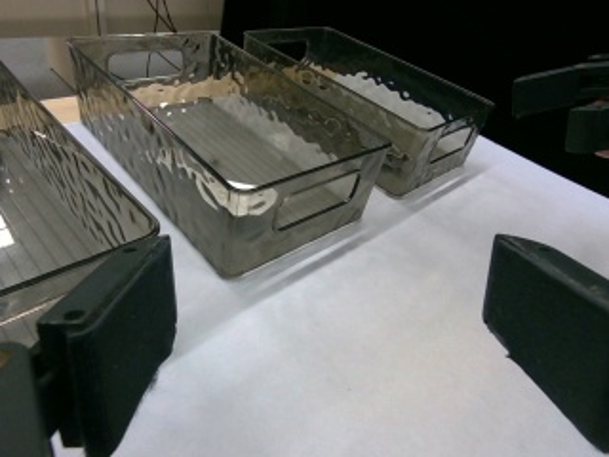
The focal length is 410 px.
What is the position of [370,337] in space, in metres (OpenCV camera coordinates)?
(0.043, 0.071, 0.269)

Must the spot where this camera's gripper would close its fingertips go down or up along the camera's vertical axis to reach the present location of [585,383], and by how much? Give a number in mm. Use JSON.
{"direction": "down", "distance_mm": 19}

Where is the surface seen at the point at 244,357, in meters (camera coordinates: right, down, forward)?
(-0.035, 0.075, 0.240)

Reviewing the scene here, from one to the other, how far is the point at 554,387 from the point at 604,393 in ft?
0.03

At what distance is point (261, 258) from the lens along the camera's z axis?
291mm

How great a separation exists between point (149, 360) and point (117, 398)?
15mm

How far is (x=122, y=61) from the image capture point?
398mm

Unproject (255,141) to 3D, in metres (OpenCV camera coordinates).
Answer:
(-0.051, -0.091, 0.433)

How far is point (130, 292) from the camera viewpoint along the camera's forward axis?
7.8 centimetres

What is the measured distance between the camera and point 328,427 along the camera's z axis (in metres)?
0.22

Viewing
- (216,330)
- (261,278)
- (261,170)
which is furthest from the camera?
(261,170)

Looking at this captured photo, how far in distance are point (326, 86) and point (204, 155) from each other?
0.464 ft

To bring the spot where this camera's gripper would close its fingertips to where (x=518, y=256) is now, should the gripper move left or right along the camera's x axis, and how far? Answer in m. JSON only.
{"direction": "right", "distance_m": 0.035}

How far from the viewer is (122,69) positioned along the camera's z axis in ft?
1.33

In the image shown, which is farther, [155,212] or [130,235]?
[155,212]

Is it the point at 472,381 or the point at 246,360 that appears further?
the point at 472,381

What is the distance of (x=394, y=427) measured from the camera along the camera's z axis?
0.739ft

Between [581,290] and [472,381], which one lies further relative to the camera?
[472,381]

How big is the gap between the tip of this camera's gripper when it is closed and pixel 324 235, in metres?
0.23

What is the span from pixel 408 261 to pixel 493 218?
140mm

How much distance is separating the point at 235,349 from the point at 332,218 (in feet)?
0.44

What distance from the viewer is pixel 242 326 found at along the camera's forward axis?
0.839 ft

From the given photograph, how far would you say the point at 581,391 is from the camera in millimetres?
70

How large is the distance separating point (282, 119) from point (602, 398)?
374 mm

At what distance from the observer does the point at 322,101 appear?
364mm

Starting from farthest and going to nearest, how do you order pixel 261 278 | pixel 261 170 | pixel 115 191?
pixel 261 170
pixel 261 278
pixel 115 191

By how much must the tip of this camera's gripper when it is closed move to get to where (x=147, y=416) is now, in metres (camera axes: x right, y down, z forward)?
(-0.086, 0.087, 0.089)
